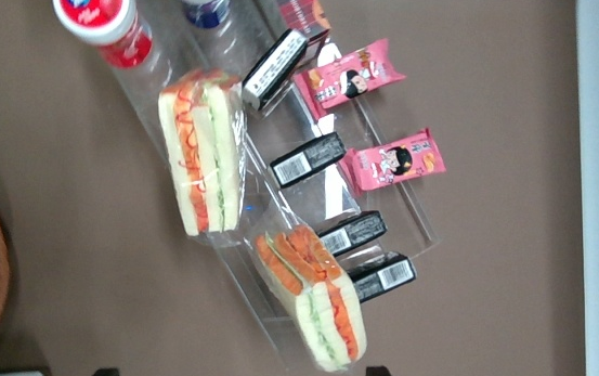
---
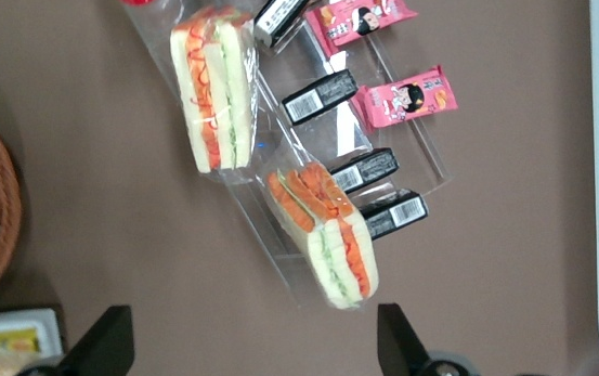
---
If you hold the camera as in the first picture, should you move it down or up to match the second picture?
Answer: Down.
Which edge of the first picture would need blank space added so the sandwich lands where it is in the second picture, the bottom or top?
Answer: Bottom.
